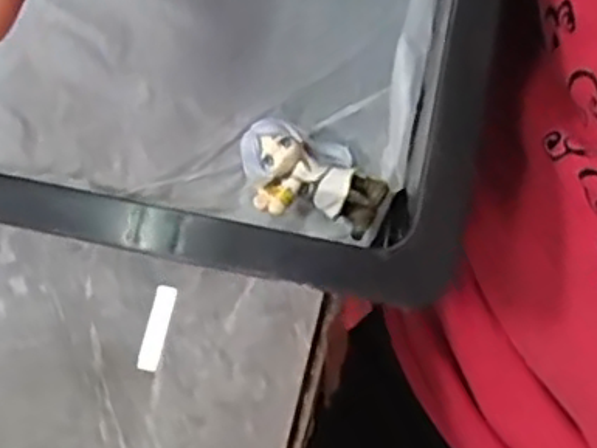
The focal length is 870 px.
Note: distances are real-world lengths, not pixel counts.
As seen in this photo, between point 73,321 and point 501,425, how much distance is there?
0.206 metres

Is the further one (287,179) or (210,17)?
(210,17)

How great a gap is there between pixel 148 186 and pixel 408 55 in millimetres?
123

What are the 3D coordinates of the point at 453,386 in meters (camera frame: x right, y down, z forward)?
(0.075, 0.079, 0.419)

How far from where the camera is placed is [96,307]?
37.5cm

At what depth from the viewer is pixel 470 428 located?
0.422m

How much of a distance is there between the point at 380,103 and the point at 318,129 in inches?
1.13

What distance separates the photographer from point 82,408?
36.7 cm

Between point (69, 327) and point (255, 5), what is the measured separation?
0.162 meters

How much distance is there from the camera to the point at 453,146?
28.7cm

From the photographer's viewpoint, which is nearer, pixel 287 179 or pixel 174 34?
pixel 287 179

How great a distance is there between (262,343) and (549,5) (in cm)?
17.6

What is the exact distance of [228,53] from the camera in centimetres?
37.8

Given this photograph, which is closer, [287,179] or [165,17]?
[287,179]

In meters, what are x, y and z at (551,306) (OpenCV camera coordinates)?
(0.093, 0.030, 0.319)

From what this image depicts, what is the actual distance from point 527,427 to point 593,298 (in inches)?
5.43

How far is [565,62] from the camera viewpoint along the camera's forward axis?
1.005 feet

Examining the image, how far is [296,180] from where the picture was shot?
1.138ft

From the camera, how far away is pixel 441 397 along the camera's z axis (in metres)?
0.424

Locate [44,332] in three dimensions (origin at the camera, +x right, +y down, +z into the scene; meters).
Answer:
(-0.110, 0.047, 0.375)

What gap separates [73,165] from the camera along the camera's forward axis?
14.67 inches
